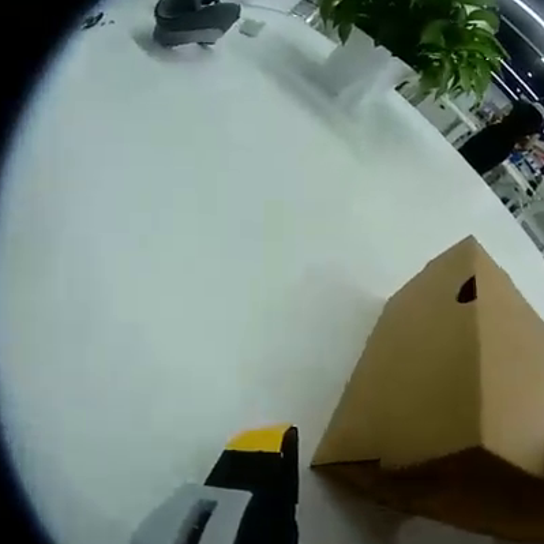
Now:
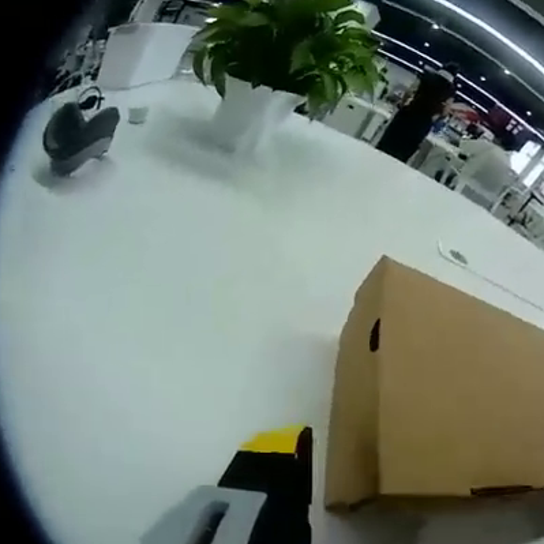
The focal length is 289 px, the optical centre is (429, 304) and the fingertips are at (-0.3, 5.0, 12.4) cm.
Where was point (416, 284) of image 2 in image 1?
[493, 272]
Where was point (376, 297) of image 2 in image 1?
[467, 262]
